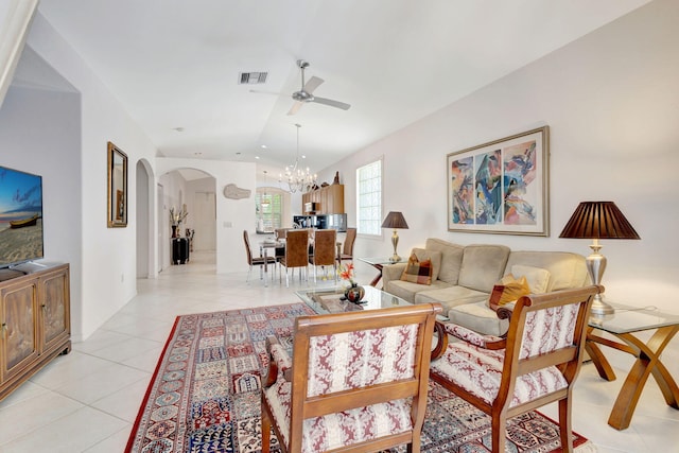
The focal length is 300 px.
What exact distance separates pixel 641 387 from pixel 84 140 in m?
4.82

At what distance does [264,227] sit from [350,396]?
11.8 m

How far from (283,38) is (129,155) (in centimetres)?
313

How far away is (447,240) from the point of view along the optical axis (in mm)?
4117

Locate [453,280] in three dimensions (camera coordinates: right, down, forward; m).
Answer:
(1.37, 0.65, 3.58)

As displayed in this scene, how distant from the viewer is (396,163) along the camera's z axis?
17.5 ft

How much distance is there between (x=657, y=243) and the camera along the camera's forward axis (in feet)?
7.07

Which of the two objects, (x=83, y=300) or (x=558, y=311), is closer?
(x=558, y=311)

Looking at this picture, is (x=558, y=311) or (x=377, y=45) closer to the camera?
(x=558, y=311)

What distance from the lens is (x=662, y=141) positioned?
6.98 ft

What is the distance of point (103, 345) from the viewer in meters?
2.85

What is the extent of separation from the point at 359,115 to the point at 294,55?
1686 mm

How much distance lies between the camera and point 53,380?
223cm

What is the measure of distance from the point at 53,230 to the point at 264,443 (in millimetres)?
2970

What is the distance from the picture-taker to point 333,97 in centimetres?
433

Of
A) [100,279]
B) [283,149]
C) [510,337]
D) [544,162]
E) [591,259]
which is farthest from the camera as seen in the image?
[283,149]

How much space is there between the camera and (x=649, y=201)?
2.19 m

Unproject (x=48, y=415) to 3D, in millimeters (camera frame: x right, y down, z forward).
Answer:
(-1800, 1167, 1836)

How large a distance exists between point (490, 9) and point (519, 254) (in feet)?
7.16

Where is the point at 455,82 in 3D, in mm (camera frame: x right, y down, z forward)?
(1353, -1681, 3461)

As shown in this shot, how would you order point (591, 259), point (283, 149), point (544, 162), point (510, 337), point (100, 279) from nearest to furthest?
point (510, 337) < point (591, 259) < point (544, 162) < point (100, 279) < point (283, 149)

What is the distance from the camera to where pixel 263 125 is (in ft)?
19.5
